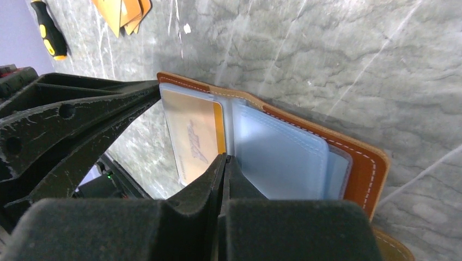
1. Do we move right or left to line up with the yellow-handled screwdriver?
left
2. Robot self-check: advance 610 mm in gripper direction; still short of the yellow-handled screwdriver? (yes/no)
No
